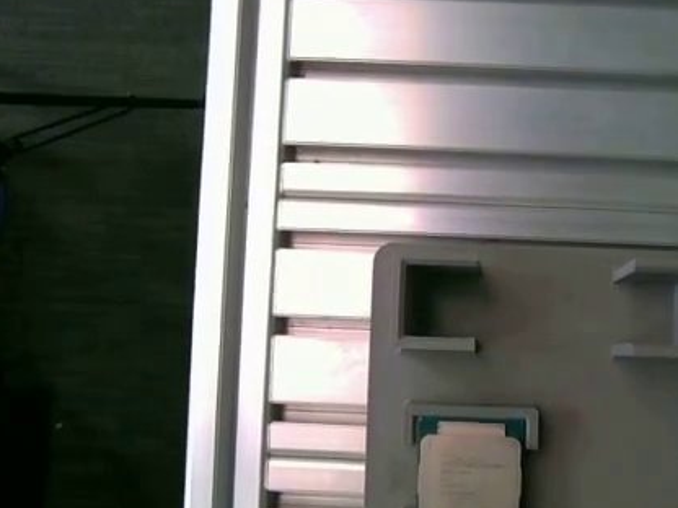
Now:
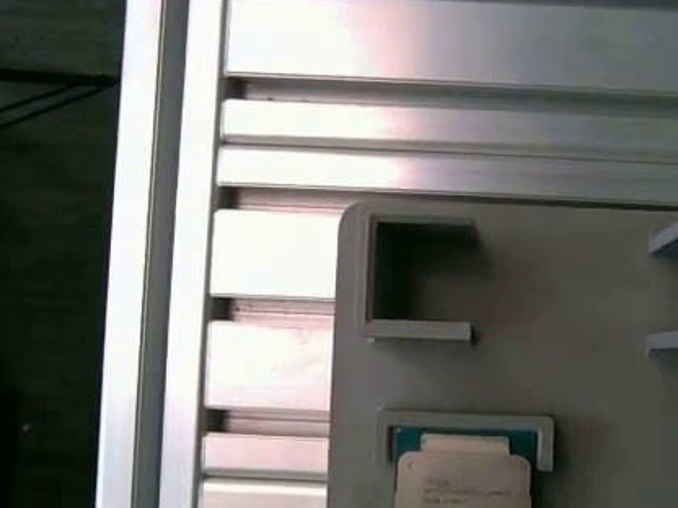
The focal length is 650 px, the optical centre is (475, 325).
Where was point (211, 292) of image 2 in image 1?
[273, 313]
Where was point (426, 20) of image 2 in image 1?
[443, 100]
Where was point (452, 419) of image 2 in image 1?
[461, 410]
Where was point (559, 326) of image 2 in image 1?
[544, 338]
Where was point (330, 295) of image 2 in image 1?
[366, 314]
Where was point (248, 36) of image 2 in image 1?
[301, 113]
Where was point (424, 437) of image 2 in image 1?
[440, 424]
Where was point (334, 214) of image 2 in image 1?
[370, 251]
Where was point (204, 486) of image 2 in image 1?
[269, 462]
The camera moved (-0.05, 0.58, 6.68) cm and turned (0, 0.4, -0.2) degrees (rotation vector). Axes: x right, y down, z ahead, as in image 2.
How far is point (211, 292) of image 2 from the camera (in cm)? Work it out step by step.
Match in image 1: (273, 313)
Lens distortion: small
With the camera's turn undone = (273, 313) rotated by (0, -0.4, 0.2) degrees = (268, 312)
Disparity in x = 268 - 211 = 57 px
Pixels from centre = 268 - 475 = -207 px
Depth = (focal length * move right - pixels from centre * move ahead) / disparity = (650 * (-0.05) - (-207) * 6.68) / 57 = (-32.5 - (-1382.76)) / 57 = 1350.26 / 57 = 23.7 cm
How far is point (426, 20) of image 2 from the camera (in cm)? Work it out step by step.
Match in image 1: (443, 100)
Lens distortion: small
With the camera's turn undone = (443, 100) rotated by (0, -0.4, 0.2) degrees = (439, 100)
Disparity in y = 100 - 20 = 80 px
Pixels from centre = 100 - 325 = -225 px
Depth = (focal length * move down - pixels from centre * move ahead) / disparity = (650 * 0.58 - (-225) * 6.68) / 80 = (377 - (-1503)) / 80 = 1880 / 80 = 23.5 cm
